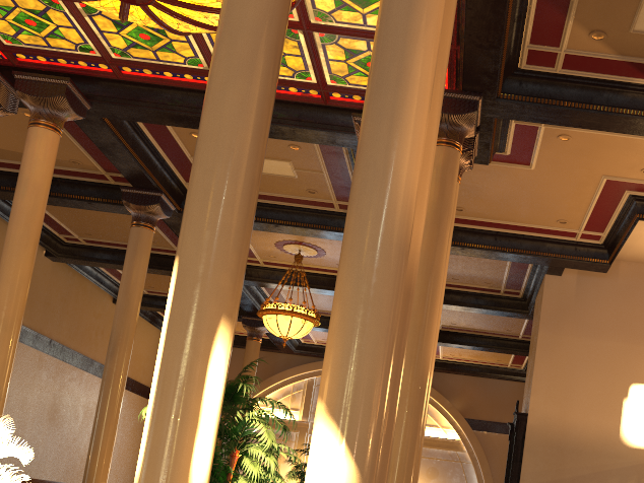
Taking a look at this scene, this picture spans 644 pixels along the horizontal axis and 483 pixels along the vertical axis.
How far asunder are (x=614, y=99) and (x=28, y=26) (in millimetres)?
6500

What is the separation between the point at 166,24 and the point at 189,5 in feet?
2.04

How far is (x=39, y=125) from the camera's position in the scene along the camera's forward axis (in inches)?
450

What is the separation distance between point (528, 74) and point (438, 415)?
17.4 m

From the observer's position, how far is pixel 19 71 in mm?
12084

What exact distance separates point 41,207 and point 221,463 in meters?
7.03

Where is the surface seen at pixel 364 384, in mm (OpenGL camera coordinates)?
(201, -686, -4300)

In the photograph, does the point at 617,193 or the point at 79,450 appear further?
the point at 79,450

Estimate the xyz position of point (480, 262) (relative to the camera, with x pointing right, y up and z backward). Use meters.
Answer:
(2.89, -0.34, -16.26)

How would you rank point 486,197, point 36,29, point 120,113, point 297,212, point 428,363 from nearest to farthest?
point 428,363
point 36,29
point 120,113
point 486,197
point 297,212

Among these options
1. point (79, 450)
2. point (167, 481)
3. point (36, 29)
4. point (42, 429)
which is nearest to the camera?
point (167, 481)

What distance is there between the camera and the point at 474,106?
32.1ft

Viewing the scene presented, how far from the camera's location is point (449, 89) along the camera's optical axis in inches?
387

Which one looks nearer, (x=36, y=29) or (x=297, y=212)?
(x=36, y=29)

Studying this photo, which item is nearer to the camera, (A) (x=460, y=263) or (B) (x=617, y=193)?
(B) (x=617, y=193)

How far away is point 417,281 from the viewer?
30.8ft

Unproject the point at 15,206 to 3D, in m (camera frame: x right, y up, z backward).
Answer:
(-3.48, 0.33, -11.16)

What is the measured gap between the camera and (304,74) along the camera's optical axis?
35.5 feet

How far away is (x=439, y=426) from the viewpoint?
83.7 feet

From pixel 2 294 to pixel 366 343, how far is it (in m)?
7.49

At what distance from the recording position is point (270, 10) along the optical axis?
5.03 meters

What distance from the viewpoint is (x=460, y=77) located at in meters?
9.67

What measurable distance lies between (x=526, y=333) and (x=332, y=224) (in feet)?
25.7
